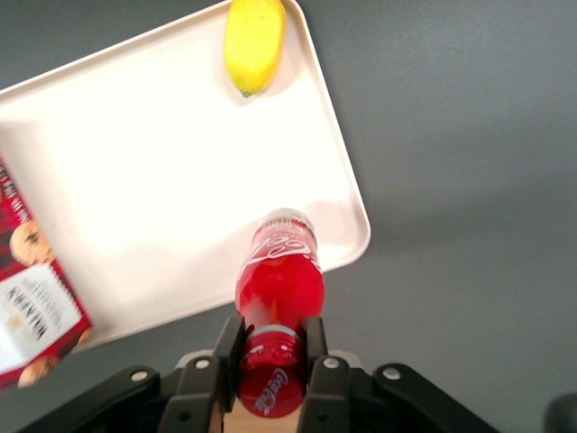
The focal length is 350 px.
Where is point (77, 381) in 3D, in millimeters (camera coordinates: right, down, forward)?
(-245, 187, 392)

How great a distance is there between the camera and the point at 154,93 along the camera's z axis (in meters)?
0.318

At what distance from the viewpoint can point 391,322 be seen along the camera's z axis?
380 millimetres

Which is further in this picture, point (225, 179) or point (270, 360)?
point (225, 179)

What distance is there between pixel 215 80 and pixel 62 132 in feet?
0.506

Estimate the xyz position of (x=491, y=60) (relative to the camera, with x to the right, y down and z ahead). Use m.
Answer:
(0.183, -0.143, 0.315)

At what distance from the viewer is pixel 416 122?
12.91 inches

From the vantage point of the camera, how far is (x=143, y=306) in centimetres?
36.9

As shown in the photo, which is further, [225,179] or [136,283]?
[136,283]

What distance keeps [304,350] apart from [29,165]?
340 mm

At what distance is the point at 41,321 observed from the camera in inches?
12.28

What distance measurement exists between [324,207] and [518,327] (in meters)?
0.261

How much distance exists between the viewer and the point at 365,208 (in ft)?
1.144

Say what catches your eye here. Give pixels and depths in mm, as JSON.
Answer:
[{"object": "coke bottle", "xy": [280, 280], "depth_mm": 182}, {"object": "cream-white tray", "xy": [163, 180], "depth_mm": 338}]

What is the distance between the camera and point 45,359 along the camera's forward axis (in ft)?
0.996

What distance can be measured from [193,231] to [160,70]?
0.503 feet

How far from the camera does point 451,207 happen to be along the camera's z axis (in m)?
0.349

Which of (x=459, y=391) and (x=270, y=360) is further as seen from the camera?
(x=459, y=391)
